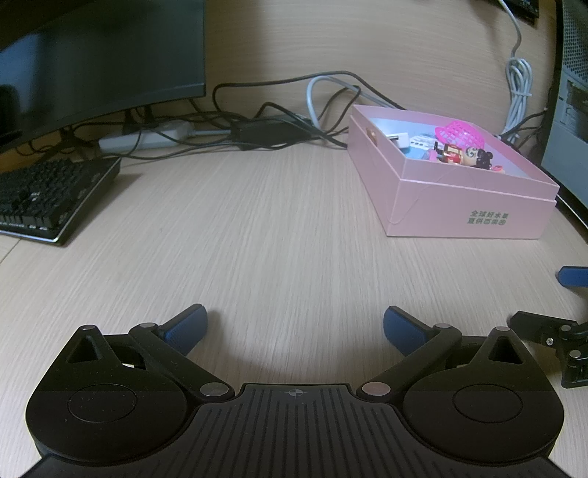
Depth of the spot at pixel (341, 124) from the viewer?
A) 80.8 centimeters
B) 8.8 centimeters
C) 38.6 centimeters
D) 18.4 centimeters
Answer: C
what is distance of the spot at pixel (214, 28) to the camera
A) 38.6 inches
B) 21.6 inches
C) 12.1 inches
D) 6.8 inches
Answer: C
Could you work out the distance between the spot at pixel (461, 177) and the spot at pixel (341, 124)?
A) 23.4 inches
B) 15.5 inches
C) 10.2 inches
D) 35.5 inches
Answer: C
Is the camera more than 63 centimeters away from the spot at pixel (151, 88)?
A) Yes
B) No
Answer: B
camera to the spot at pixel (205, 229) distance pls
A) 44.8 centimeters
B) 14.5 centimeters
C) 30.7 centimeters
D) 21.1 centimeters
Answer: D
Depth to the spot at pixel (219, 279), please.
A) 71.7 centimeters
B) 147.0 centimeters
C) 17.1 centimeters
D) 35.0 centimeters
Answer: C
